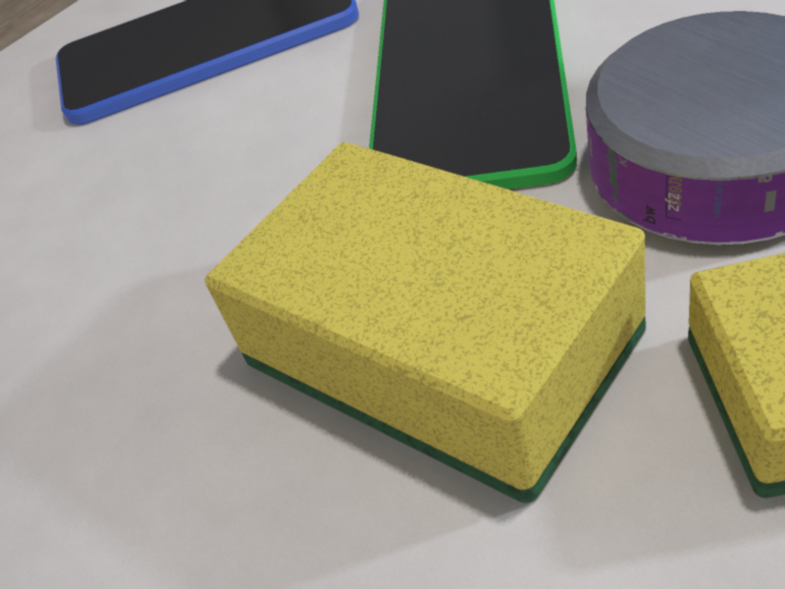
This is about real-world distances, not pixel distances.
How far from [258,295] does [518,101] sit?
0.14 metres

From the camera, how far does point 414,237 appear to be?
0.837ft

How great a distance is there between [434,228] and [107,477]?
123 millimetres

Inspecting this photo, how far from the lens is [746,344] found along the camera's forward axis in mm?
222

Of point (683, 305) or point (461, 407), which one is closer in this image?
point (461, 407)

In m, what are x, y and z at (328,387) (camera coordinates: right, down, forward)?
(-0.019, 0.027, 0.261)

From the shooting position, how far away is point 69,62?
0.44 metres

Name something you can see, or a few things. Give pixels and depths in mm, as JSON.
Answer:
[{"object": "phone", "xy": [184, 49], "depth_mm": 423}]

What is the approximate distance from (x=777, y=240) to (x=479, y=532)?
0.13 meters

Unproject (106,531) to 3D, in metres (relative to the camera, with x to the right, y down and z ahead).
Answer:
(-0.082, 0.068, 0.259)

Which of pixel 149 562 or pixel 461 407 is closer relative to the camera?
pixel 461 407

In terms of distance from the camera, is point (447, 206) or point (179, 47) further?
point (179, 47)

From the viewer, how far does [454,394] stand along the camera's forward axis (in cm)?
21.7

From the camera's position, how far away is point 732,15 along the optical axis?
0.30m

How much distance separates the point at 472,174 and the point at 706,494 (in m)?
0.14

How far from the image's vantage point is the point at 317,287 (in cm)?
25.0

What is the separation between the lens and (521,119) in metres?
0.33

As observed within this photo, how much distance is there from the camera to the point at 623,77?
0.965 ft
